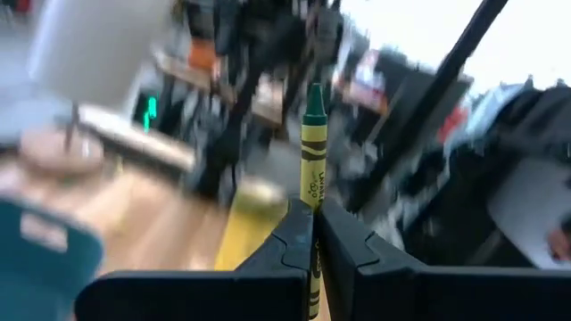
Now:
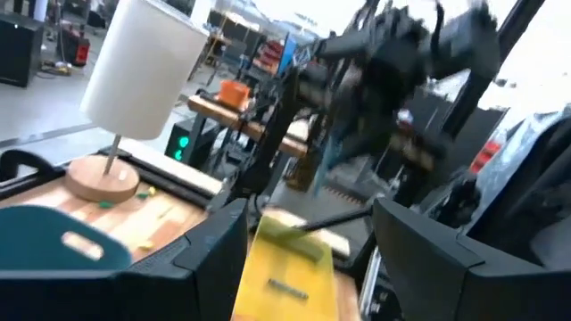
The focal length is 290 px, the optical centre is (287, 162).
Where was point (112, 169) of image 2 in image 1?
[73, 142]
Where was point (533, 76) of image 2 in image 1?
[501, 46]
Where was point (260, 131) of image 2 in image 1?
[233, 98]
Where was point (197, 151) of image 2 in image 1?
[166, 117]
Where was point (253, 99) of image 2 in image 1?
[225, 62]
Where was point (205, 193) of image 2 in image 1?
[177, 167]
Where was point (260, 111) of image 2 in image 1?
[233, 75]
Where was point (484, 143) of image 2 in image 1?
[452, 111]
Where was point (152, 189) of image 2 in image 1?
[119, 164]
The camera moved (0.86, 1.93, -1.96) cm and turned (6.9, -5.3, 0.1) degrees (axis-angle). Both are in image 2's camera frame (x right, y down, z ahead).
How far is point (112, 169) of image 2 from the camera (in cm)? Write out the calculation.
In image 1: (73, 142)
Lens distortion: small
With the camera's turn undone = (73, 142) rotated by (-6.9, 5.3, -0.1) degrees = (112, 177)
Parallax in y = 177 - 169 = 8 px, too small to triangulate
Estimated depth ≈ 67.2 cm
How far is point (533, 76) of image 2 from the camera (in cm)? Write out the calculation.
In image 1: (501, 46)
Lens distortion: small
With the camera's turn undone = (501, 46) rotated by (-6.9, 5.3, -0.1) degrees = (535, 77)
Parallax in x = 535 - 533 = 2 px, too small to triangulate
Estimated depth ≈ 323.6 cm
